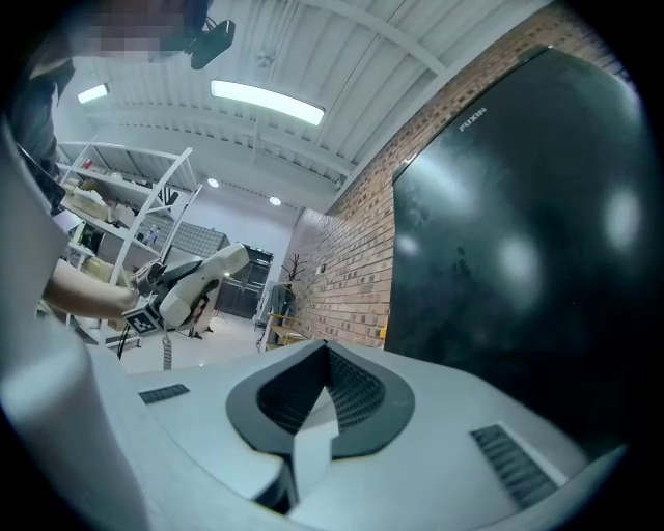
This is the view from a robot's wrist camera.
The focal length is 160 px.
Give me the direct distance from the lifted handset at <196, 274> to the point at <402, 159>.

131.0 centimetres.

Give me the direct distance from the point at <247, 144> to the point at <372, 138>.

184.7 centimetres.

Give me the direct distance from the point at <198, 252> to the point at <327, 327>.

248.6 centimetres.

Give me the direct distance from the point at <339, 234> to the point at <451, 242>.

149.5 centimetres.

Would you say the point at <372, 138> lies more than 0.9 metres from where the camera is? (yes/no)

Yes.

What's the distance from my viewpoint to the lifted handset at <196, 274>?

23.5 centimetres.

